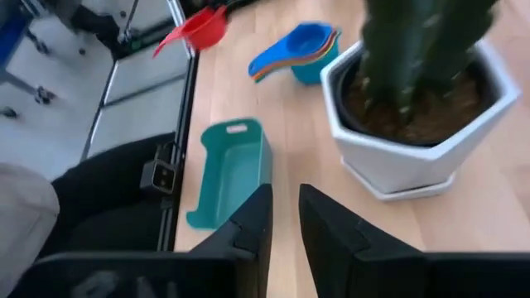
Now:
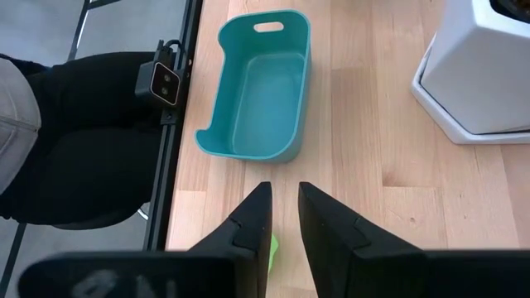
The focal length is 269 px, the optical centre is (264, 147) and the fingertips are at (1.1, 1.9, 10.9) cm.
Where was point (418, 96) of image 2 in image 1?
[347, 169]
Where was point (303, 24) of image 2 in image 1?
[258, 126]
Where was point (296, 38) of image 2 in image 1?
[256, 134]
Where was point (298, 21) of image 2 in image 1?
[255, 124]
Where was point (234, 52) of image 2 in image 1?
[214, 148]
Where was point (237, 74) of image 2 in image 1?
[218, 161]
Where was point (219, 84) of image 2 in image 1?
[204, 173]
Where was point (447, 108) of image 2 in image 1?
[364, 177]
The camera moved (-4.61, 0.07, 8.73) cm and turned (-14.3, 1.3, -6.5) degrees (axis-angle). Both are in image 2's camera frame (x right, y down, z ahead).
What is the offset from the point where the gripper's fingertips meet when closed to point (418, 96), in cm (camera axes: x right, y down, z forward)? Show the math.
Same point in image 1: (347, 169)
Lens distortion: small
Corrected for the turn = (347, 169) rotated by (14.3, -1.3, 6.5) degrees = (342, 111)
Parallax in x = 342 - 418 = -76 px
Pixels from centre = 342 - 264 = 78 px
Depth = (focal length * move right - pixels from centre * move ahead) / parallax = (269 * (-4.61) - 78 * 8.73) / (-76) = (-1240.09 - 680.94) / (-76) = -1921.03 / (-76) = 25.3 cm
Right of the camera ~ 14.7 cm
Down from the camera ~ -4.9 cm
Offset = (right, down, depth) - fingertips = (14.7, -4.9, 25.3) - (1.1, 1.9, 10.9) = (13.6, -6.8, 14.4) cm
Between the fingers? no
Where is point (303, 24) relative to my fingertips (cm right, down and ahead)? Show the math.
Same point in image 1: (258, 126)
Lens distortion: small
Corrected for the turn = (258, 126) rotated by (14.3, -1.3, 6.5) degrees = (258, 55)
Parallax in x = 258 - 303 = -45 px
Pixels from centre = 258 - 264 = -6 px
Depth = (focal length * move right - pixels from centre * move ahead) / parallax = (269 * (-4.61) - (-6) * 8.73) / (-45) = (-1240.09 - (-52.38)) / (-45) = -1187.71 / (-45) = 26.4 cm
Right of the camera = (x - centre x) * depth / focal length = (303 - 264) * 26.4 / 269 = 3.8 cm
Down from the camera = (y - centre y) * depth / focal length = (24 - 147) * 26.4 / 269 = -12.1 cm
Offset = (right, down, depth) - fingertips = (3.8, -12.1, 26.4) - (1.1, 1.9, 10.9) = (2.7, -14.0, 15.5) cm
Between the fingers? no
